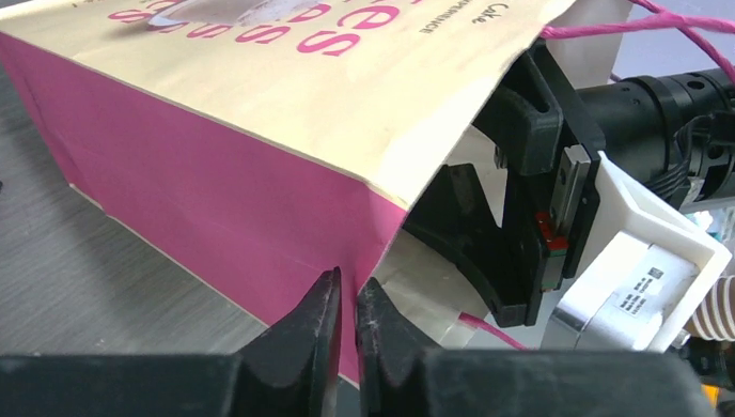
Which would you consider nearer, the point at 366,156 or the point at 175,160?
the point at 366,156

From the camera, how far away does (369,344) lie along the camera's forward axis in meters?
0.086

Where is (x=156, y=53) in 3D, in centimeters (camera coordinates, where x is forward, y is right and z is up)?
(17.5, -8.1, 5.9)

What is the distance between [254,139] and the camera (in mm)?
129

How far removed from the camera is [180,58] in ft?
0.555

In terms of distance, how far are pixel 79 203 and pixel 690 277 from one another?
0.336 meters

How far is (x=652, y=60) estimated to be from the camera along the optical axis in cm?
71.6

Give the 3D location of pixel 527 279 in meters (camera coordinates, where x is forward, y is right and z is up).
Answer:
(0.205, 0.070, -0.032)

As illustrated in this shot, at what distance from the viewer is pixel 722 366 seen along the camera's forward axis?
0.670m

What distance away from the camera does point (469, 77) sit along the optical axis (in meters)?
0.138

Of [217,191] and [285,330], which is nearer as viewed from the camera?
[285,330]

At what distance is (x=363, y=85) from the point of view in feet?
0.466

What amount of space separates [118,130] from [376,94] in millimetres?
116

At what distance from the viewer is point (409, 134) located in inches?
4.77

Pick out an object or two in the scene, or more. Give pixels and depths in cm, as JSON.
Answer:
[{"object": "paper bag", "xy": [222, 103], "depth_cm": 14.1}]

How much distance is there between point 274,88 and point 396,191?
0.194ft

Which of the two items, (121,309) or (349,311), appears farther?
(121,309)

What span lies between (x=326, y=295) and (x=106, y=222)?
0.263 metres
